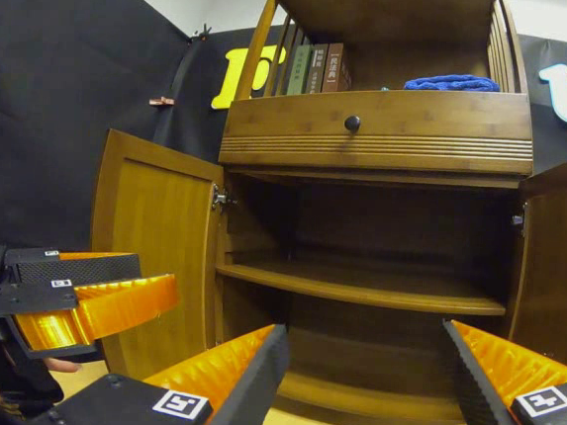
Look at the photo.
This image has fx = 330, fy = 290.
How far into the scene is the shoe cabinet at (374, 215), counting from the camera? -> 808 millimeters
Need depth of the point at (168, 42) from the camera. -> 1116 millimeters
